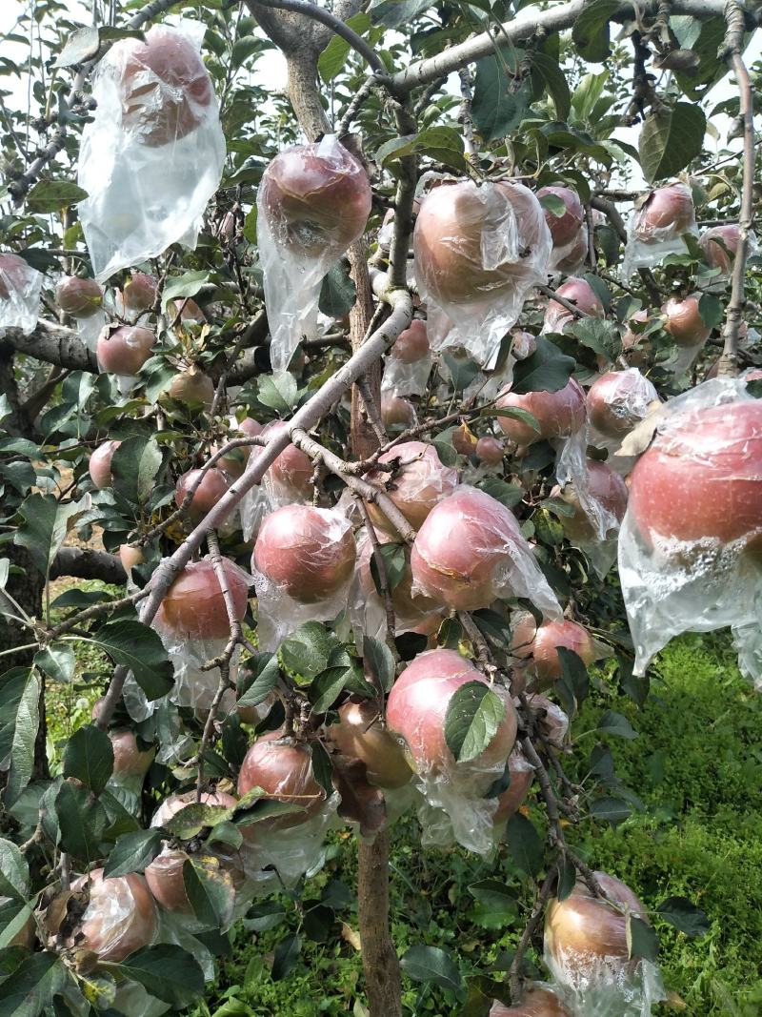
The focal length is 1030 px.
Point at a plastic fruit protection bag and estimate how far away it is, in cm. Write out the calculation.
Pixel: (149, 149)
Endpoints: (126, 267), (170, 29)
Span in the image = sqrt((170 - 126)**2 + (267 - 29)**2) = 242 px
Actual span ~ 17.1 cm
Depth = focal length * actual span / span in the image = 1030 * 17.1 / 242 = 72.8 cm
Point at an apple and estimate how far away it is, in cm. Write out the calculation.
Pixel: (430, 717)
Endpoints: (409, 664), (487, 788)
Span in the image = sqrt((487 - 409)**2 + (788 - 664)**2) = 146 px
Actual span ~ 8.5 cm
Depth = focal length * actual span / span in the image = 1030 * 8.5 / 146 = 60.0 cm
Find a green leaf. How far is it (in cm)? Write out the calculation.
Pixel: (166, 973)
Endpoints: (127, 958), (203, 988)
Span in the image = sqrt((203 - 127)**2 + (988 - 958)**2) = 82 px
Actual span ~ 4.8 cm
Depth = focal length * actual span / span in the image = 1030 * 4.8 / 82 = 60.3 cm
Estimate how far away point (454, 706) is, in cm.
56.4
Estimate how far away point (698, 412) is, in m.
0.54
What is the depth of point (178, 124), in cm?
72.7
